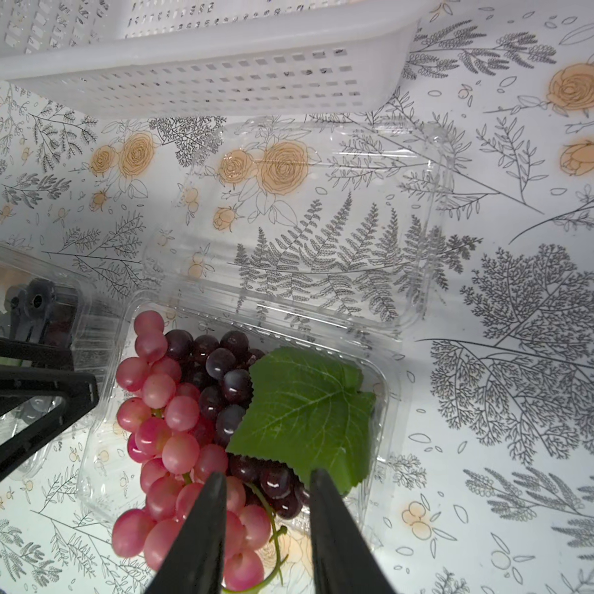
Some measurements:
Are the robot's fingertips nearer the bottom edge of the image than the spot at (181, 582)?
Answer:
no
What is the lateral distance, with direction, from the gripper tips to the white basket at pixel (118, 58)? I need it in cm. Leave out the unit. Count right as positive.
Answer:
-7.8
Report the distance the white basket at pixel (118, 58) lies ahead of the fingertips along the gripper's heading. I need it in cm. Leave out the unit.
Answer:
14.7
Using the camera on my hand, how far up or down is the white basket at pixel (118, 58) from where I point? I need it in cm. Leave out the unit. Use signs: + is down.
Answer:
-11.6
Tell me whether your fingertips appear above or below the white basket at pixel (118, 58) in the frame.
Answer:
below
